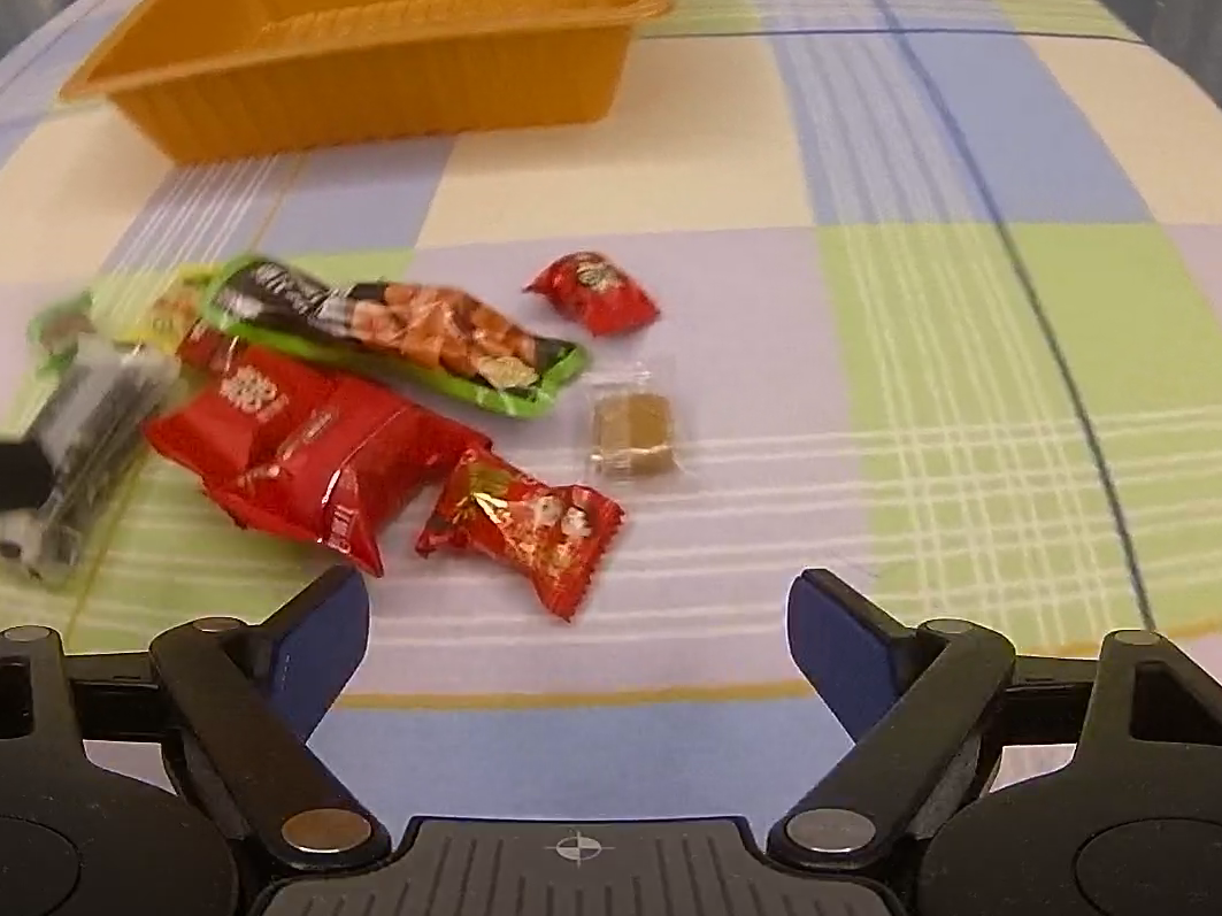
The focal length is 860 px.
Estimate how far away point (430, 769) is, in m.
0.179
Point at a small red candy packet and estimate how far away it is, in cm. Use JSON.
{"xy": [551, 533], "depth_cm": 20.7}
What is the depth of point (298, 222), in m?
0.339
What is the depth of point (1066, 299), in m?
0.264
